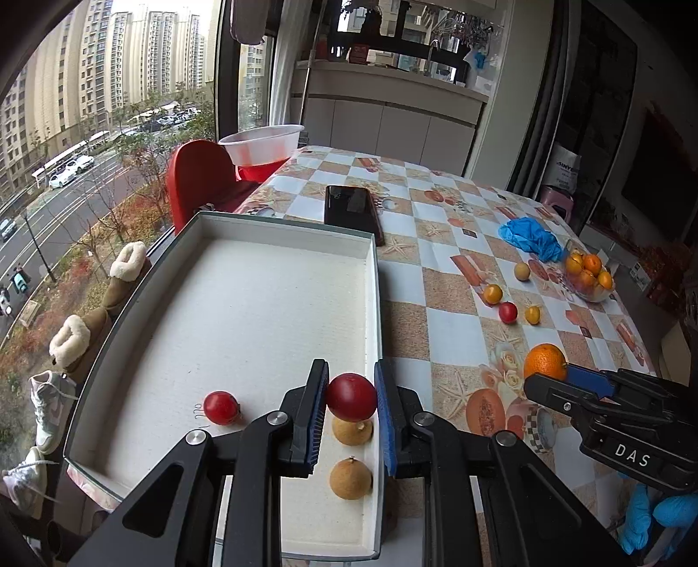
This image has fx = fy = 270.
Question: Distance of the plastic basin at (x=262, y=144) relative to the white tray at (x=262, y=314)?
Answer: 0.959 m.

Question: Report the depth value at the small red fruit at (x=351, y=399).
Answer: 0.102 m.

Question: From the viewpoint of this shot, is the plastic basin at (x=262, y=144) under 2.1 m away?
Answer: Yes.

Question: The point at (x=443, y=398) — depth?
Answer: 0.202 m.

Question: How much more depth does the white tray at (x=262, y=314) have than the point at (x=410, y=499)?
Answer: 0.088 m.

Question: What's the range from the camera to the point at (x=174, y=220)?
Answer: 0.735 m.

Question: Guess how far the point at (x=452, y=400) is from the lens.
Answer: 0.201 m.

